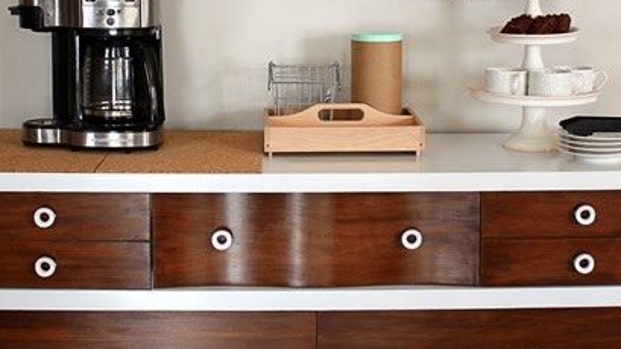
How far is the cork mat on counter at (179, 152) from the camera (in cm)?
288.9
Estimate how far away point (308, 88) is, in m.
3.221
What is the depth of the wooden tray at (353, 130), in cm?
290.8
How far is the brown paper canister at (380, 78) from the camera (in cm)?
305.7
